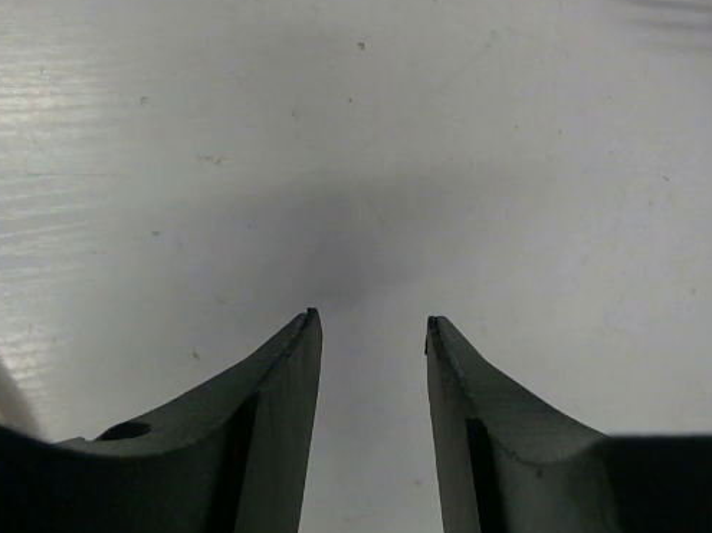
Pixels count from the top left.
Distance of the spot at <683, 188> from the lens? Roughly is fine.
31 cm
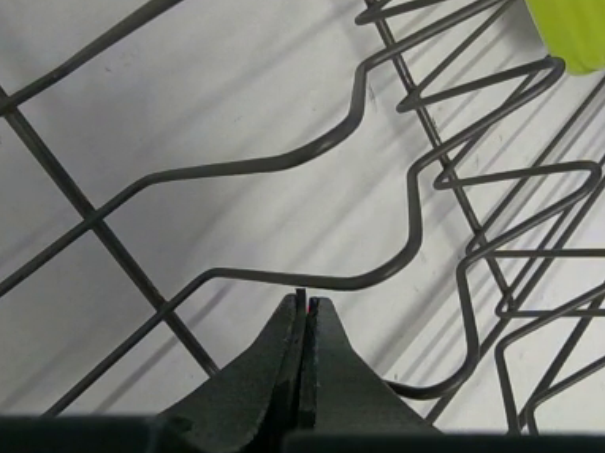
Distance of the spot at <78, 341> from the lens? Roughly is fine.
17 cm
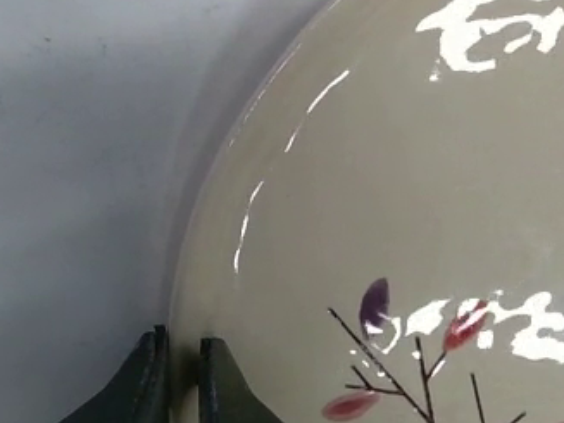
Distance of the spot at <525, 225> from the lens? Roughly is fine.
18 cm
